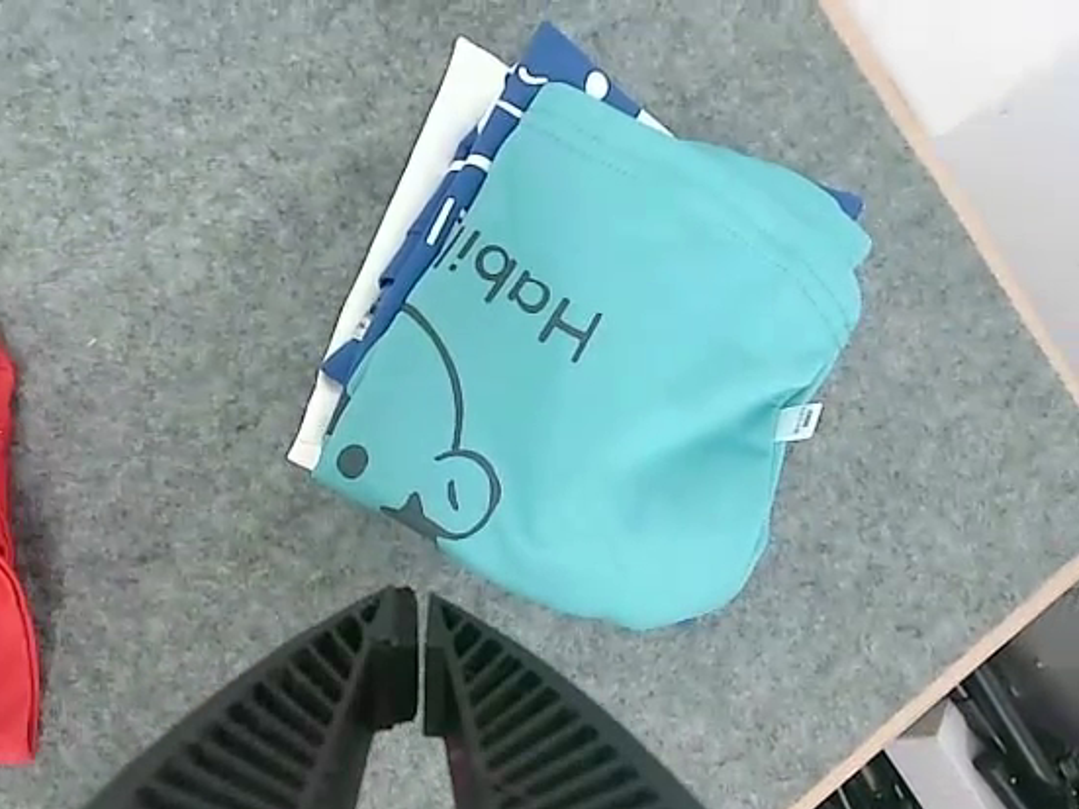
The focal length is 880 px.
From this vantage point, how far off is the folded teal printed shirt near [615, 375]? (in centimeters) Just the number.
29.1
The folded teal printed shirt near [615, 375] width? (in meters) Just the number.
0.129
